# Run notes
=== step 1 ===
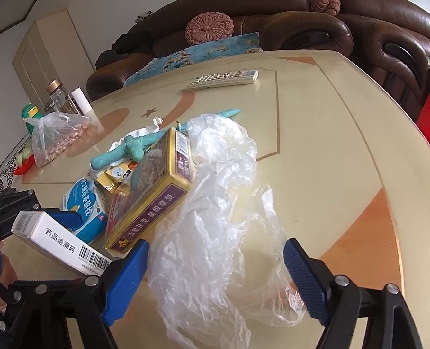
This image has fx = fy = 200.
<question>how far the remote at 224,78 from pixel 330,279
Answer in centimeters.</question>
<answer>~36.7 cm.</answer>
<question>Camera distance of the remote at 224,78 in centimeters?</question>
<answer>~34.9 cm.</answer>
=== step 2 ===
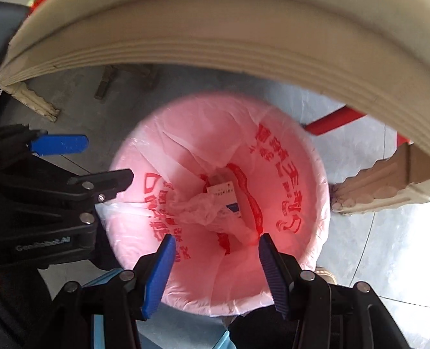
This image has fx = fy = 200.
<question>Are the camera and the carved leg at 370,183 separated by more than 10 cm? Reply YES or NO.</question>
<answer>YES.</answer>
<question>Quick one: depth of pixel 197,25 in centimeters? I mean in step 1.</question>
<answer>~116.4 cm.</answer>
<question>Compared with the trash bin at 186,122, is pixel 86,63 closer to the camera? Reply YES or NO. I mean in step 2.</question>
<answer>YES.</answer>
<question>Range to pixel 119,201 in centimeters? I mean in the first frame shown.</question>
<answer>~14.0 cm.</answer>
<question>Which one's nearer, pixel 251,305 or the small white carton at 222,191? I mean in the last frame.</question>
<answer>Pixel 251,305.</answer>
